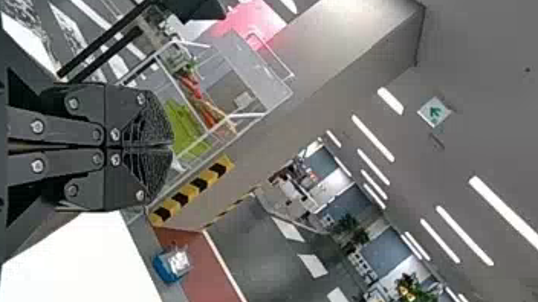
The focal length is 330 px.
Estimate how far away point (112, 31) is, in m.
2.250
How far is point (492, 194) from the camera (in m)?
3.738
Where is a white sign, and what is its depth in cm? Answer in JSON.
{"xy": [433, 112], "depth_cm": 322.5}
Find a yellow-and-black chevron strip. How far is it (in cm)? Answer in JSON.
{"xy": [175, 203], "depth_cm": 262.5}
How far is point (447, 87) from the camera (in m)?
3.073
